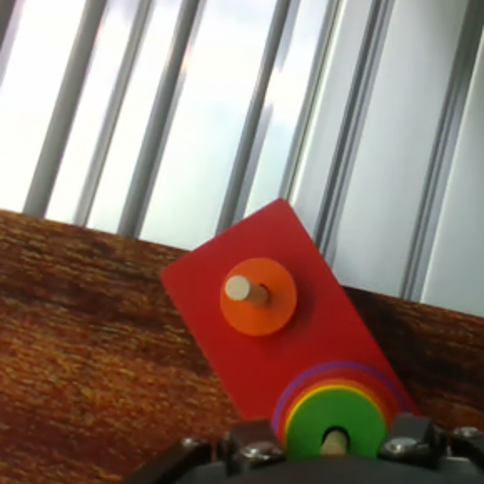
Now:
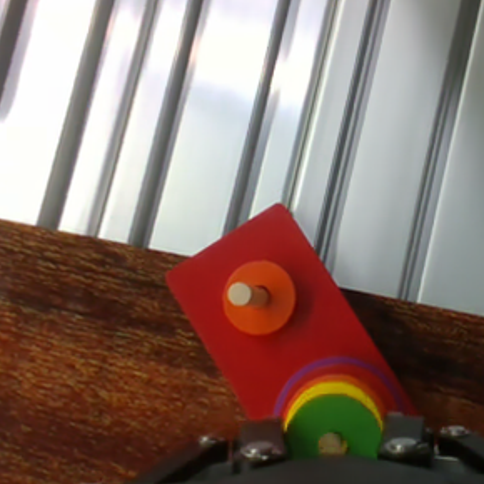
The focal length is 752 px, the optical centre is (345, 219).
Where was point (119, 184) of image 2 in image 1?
[110, 172]
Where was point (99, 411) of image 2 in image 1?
[81, 409]
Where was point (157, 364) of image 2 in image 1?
[144, 361]
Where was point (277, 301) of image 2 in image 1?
[278, 300]
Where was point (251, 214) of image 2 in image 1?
[248, 208]
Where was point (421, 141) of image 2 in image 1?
[428, 134]
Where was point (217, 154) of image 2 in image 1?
[214, 143]
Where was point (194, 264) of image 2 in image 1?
[191, 260]
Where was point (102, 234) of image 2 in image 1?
[91, 224]
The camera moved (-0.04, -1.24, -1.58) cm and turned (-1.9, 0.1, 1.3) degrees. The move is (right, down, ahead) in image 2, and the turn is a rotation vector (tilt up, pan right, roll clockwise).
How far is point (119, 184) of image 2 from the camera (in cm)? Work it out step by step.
In image 1: (110, 172)
Lens distortion: small
Corrected for the turn = (110, 172) rotated by (1.9, -0.1, -1.3) degrees = (107, 152)
Shift in y = 152 − 184 = -32 px
Pixels from centre = 152 − 219 = -67 px
Depth = (focal length × move down − pixels from centre × move ahead) / shift = (752 × (-1.24) − (-67) × (-1.58)) / (-32) = (-932.48 − 105.86) / (-32) = -1038.34 / (-32) = 32.4 cm
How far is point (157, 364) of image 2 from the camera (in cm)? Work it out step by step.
In image 1: (144, 361)
Lens distortion: small
Corrected for the turn = (144, 361) rotated by (1.9, -0.1, -1.3) degrees = (147, 340)
Shift in y = 340 − 364 = -24 px
Pixels from centre = 340 − 219 = 121 px
Depth = (focal length × move down − pixels from centre × move ahead) / shift = (752 × (-1.24) − 121 × (-1.58)) / (-24) = (-932.48 − (-191.18)) / (-24) = -741.3 / (-24) = 30.9 cm
